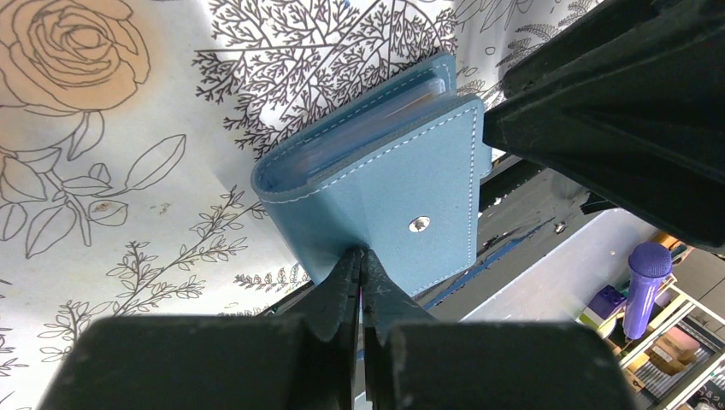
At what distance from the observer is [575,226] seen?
30.7 centimetres

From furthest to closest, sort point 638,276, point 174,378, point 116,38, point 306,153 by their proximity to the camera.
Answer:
point 638,276 → point 306,153 → point 116,38 → point 174,378

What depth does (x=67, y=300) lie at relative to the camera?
0.106 meters

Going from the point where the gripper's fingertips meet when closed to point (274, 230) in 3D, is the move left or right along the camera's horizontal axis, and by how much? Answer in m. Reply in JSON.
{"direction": "left", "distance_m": 0.030}

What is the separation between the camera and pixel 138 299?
12.0 cm

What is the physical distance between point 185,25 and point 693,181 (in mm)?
139

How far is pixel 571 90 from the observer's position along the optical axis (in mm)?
104

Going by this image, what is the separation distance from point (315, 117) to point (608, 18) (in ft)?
0.308

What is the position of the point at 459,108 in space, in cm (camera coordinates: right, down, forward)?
(2.8, -2.9, 10.7)

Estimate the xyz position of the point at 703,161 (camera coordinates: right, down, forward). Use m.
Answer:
(0.083, -0.012, 0.089)

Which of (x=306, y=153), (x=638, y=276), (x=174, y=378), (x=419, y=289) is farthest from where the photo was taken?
(x=638, y=276)

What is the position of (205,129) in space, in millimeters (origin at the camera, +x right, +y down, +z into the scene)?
(-43, -21, 98)

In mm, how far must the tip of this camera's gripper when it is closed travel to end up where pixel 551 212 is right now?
174

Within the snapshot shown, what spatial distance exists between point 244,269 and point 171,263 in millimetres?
27

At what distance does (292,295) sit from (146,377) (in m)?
0.135

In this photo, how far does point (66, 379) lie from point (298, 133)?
3.58 inches

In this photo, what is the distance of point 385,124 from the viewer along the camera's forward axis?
11.2 cm

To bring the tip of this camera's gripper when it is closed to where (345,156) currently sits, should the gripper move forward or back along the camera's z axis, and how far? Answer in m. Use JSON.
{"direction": "back", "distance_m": 0.041}

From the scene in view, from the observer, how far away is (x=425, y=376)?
0.100ft

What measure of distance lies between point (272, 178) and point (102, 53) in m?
0.049

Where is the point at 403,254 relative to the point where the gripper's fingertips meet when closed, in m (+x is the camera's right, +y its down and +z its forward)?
(0.019, 0.001, 0.005)

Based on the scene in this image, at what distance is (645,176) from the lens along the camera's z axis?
0.111 meters

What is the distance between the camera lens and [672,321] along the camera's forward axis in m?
3.330

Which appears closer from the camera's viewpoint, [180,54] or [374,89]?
[180,54]

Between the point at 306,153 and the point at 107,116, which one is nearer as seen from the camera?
the point at 107,116

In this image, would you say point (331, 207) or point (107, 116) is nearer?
point (107, 116)

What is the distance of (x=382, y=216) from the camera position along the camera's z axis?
130 millimetres
